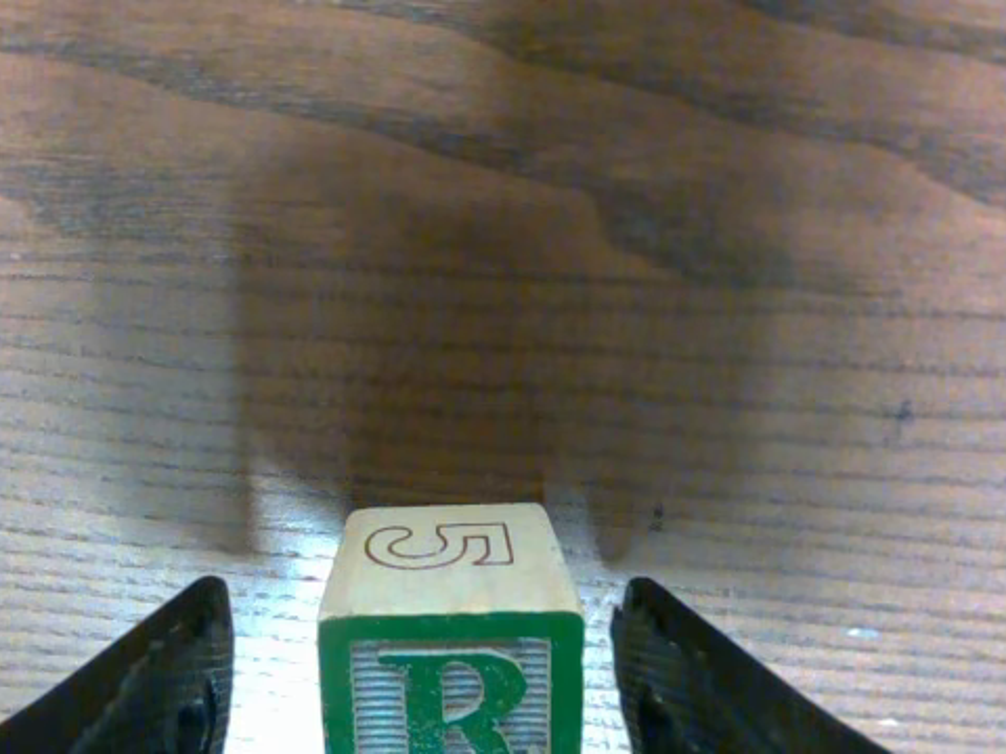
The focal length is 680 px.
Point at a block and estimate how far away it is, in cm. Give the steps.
Pixel: (451, 618)
Edge pixels: (319, 628), (583, 628)
Apparent span = 583 − 319 = 264 px
Physical span ≈ 3.0 cm
Distance from the camera = focal length × physical span / apparent span = 680 × 3.0 / 264 = 7.7 cm
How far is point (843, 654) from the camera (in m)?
0.107
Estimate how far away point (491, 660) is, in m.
0.077
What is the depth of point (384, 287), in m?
0.097
